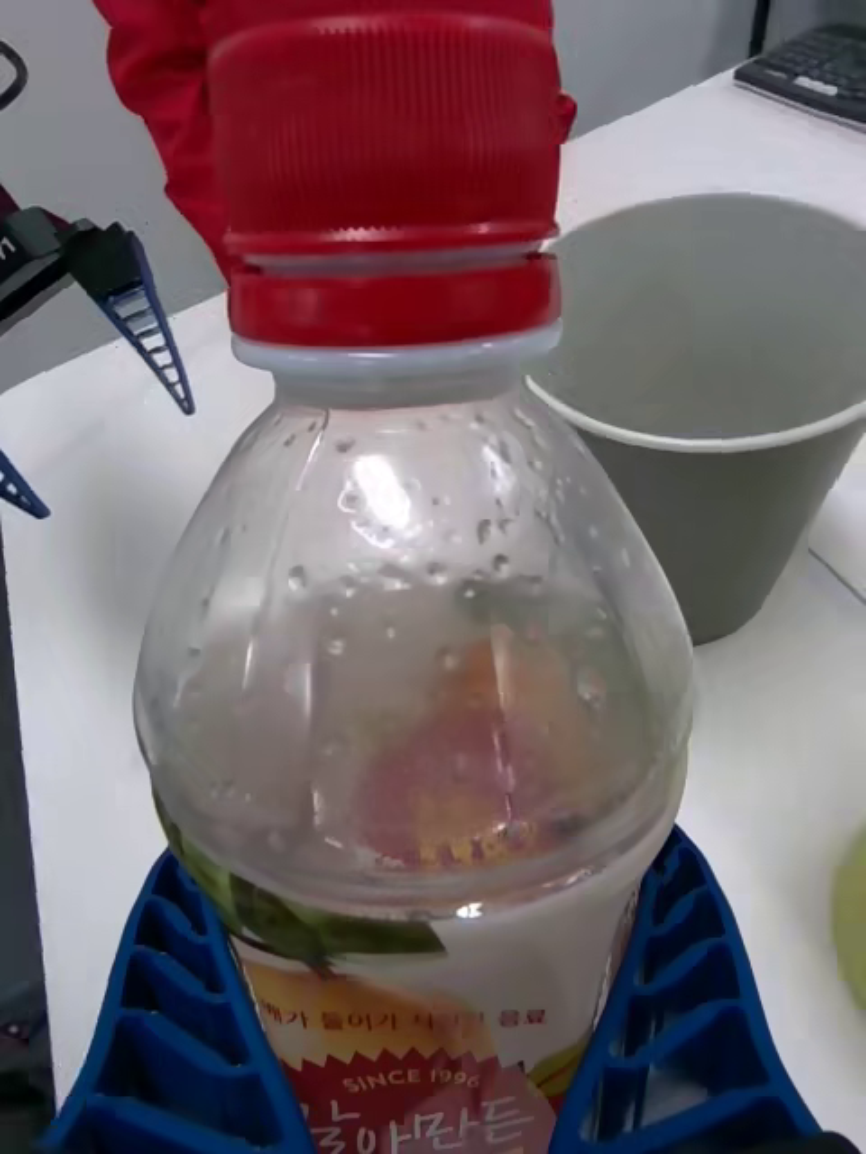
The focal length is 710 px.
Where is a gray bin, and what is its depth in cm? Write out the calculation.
Pixel: (724, 397)
Opposite edges: (697, 195), (697, 644)
Apparent size = 644 − 195 = 449 px
Actual size ≈ 28.2 cm
Depth = focal length × actual size / apparent size = 710 × 28.2 / 449 = 44.6 cm
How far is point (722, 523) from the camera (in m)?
0.357
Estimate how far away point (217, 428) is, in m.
0.719
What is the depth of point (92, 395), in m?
0.783
